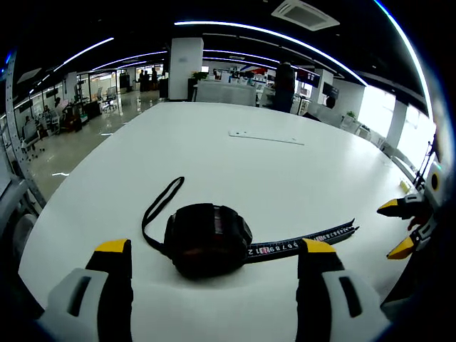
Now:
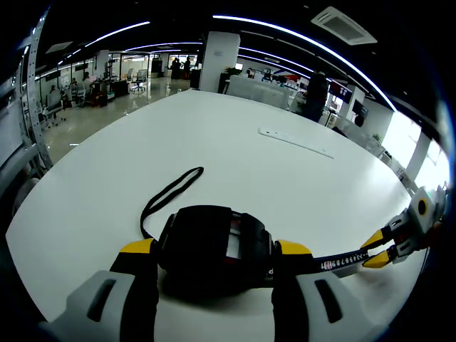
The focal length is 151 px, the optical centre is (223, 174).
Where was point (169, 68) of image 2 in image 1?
[137, 81]
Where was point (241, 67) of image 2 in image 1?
[207, 69]
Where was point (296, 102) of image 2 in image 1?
[266, 95]
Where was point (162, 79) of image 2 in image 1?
[131, 93]
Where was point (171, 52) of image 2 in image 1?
[137, 65]
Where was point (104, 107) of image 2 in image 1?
[79, 131]
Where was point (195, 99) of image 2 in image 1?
[167, 111]
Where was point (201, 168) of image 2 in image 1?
[182, 177]
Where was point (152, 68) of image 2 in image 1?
[120, 83]
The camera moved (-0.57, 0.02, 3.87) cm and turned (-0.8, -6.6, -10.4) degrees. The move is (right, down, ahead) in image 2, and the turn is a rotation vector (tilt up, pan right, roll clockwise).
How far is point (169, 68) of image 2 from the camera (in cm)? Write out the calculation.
Same point in image 1: (137, 81)
Lens distortion: too large to triangulate
Depth by eye ≈ 467.9 cm
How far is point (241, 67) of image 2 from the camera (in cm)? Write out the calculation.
Same point in image 1: (207, 69)
Lens distortion: too large to triangulate
Depth by eye ≈ 465.9 cm
